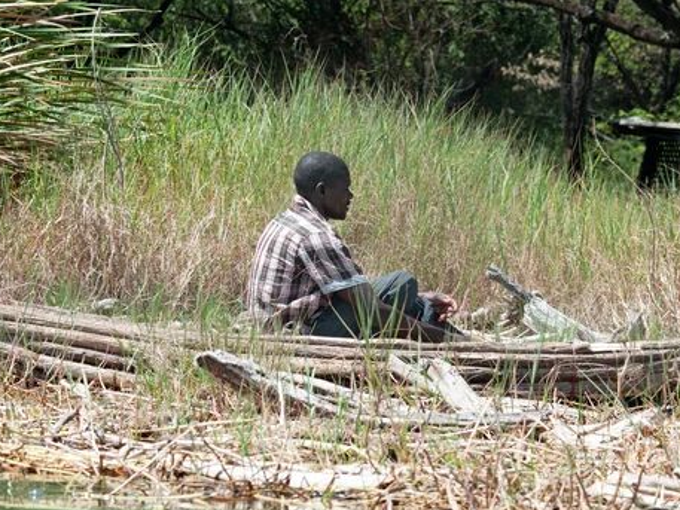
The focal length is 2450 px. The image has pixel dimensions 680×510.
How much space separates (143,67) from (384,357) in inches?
248

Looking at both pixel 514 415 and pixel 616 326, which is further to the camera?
pixel 616 326

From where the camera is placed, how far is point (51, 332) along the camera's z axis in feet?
33.5

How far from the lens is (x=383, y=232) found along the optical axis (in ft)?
50.1

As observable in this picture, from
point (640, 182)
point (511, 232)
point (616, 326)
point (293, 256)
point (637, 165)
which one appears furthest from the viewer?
point (637, 165)

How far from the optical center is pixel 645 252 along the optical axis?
47.2 feet

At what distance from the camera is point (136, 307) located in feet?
40.5

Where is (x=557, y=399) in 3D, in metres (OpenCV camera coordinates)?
(0.84, 0.56, 9.50)

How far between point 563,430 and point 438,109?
11.3 meters

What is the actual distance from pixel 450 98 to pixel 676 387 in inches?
956

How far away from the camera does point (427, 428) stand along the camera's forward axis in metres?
7.98

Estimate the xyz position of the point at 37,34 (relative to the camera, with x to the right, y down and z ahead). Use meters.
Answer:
(-1.84, -1.34, 14.93)

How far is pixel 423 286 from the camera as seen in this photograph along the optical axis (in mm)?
14823

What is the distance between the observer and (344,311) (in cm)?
1074

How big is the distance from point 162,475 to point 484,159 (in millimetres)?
10195

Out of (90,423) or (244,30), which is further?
(244,30)

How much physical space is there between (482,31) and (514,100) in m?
3.08

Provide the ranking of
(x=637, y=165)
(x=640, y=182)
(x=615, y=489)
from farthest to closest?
(x=637, y=165), (x=640, y=182), (x=615, y=489)

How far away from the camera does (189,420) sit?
28.3 feet

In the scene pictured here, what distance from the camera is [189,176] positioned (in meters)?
15.5

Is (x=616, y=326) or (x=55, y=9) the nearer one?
(x=616, y=326)

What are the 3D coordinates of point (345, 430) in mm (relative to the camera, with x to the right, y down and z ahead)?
(20, 593, 8276)

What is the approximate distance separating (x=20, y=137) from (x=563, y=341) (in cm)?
486
